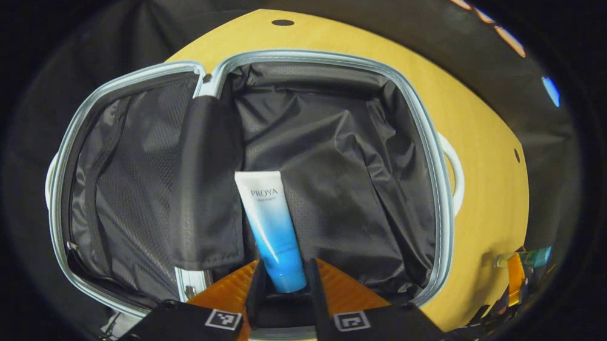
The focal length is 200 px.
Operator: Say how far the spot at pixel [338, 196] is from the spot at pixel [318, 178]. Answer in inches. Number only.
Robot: 1.2
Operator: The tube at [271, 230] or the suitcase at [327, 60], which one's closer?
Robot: tube
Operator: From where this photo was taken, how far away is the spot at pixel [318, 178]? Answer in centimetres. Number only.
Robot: 20.1
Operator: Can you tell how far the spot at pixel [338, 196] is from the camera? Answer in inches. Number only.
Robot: 7.8
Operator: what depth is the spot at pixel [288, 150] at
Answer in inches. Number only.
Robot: 8.0
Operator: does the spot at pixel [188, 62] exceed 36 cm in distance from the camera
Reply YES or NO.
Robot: NO
